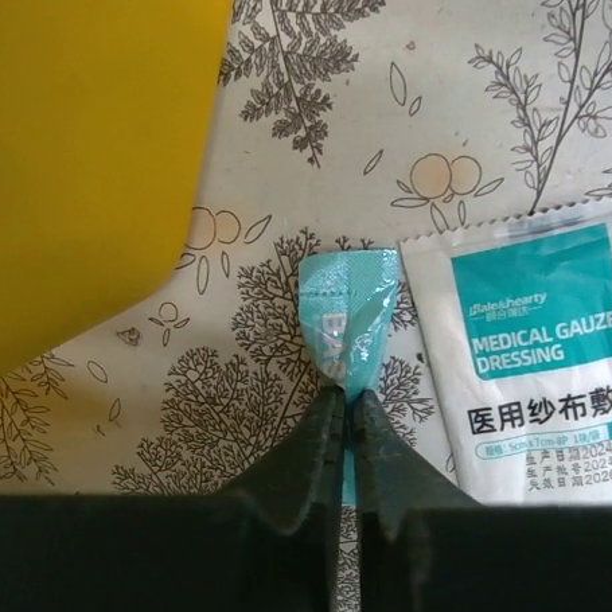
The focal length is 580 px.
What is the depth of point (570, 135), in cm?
12.9
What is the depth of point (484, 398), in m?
0.147
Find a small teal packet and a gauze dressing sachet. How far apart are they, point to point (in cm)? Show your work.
Small teal packet: at (347, 279), depth ~ 13.9 cm
Gauze dressing sachet: at (541, 288), depth ~ 13.6 cm
Offset in the image plane ~ 4.6 cm
Depth offset = 13.9 - 13.6 = 0.3 cm
Straight-line distance = sqrt(offset in the image plane**2 + depth offset**2) = sqrt(4.6**2 + 0.3**2) = 4.6 cm
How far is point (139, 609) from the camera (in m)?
0.031
